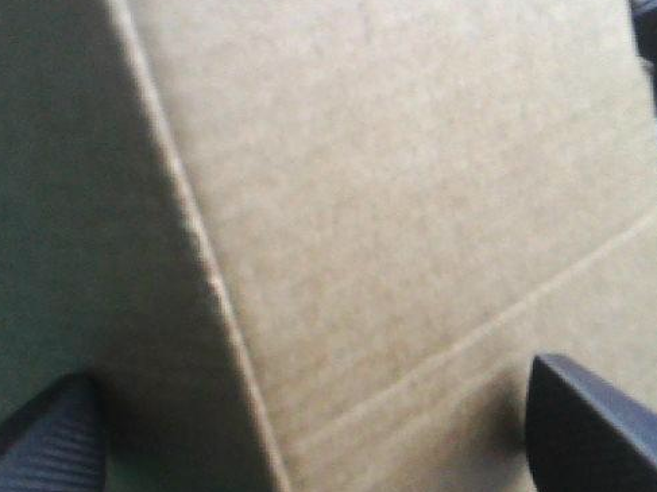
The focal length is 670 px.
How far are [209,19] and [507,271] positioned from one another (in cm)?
7.0

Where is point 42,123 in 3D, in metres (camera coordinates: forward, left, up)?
(0.098, 0.042, 0.018)

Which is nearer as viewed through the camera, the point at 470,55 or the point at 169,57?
the point at 169,57

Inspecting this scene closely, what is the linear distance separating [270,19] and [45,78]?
33 mm

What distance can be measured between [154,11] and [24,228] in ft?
0.17

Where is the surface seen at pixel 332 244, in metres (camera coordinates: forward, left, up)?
(0.099, -0.001, 0.000)

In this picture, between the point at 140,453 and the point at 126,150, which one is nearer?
the point at 126,150

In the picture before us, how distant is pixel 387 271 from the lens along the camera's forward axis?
10.6 cm

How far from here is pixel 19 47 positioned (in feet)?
0.31

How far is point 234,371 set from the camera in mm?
90

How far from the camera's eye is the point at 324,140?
0.322 feet

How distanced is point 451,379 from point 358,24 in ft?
0.20

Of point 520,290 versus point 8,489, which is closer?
point 8,489

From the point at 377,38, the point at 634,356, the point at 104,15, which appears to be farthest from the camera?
the point at 634,356

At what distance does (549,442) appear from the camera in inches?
4.38

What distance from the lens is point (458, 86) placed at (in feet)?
0.38

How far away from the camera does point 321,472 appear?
98 mm

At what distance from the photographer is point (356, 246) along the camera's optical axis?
0.334 feet

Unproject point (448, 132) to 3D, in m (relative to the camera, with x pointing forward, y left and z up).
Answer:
(0.114, -0.020, 0.019)

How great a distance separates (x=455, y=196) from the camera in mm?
115

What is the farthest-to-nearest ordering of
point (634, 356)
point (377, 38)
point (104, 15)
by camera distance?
point (634, 356)
point (377, 38)
point (104, 15)

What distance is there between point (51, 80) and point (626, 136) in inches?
4.62

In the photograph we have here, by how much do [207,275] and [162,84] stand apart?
0.03 meters
